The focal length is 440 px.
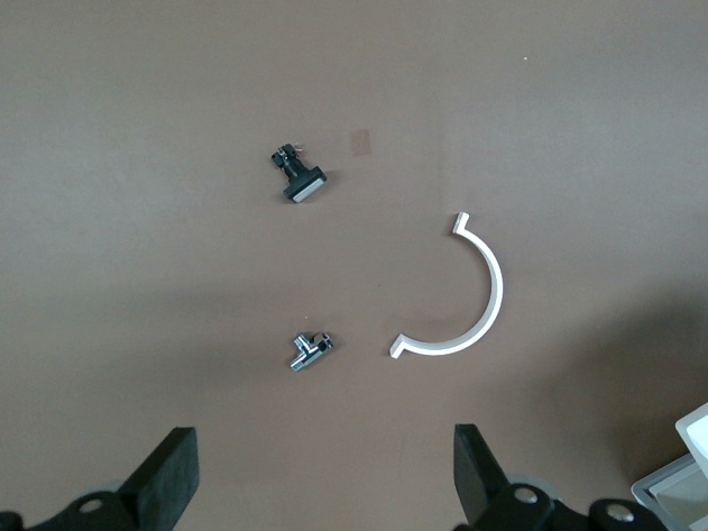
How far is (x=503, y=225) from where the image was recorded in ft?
1.739

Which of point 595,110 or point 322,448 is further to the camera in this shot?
point 322,448

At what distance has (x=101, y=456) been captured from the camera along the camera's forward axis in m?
0.576

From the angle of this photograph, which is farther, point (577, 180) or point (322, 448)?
point (322, 448)

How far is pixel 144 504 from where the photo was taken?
114 millimetres

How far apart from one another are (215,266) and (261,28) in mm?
288

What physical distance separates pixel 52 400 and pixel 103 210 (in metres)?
0.263

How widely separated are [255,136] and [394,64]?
18.5 cm

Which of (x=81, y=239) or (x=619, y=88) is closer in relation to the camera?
(x=619, y=88)

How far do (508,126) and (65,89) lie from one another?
1.749 feet

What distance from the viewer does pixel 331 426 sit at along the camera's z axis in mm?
565

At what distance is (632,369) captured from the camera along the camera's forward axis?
547 mm

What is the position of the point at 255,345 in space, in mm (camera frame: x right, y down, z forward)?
(-126, 102, 554)

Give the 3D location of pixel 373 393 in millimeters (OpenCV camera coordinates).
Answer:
(25, 165, 558)

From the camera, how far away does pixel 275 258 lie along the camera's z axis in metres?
0.541

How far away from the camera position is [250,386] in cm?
56.0

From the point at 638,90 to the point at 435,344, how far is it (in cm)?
38.5

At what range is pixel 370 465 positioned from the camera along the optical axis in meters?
0.570

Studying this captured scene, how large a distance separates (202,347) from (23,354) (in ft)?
0.779

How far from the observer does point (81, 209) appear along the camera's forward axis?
539 mm

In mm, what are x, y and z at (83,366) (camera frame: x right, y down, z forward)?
(-353, 132, 562)
